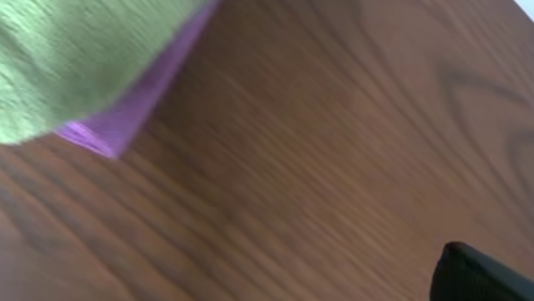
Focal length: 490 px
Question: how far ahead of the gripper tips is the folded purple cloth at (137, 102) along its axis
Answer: 15.6 cm

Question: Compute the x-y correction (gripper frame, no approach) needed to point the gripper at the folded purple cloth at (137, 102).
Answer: Left 3.6 cm, down 4.3 cm

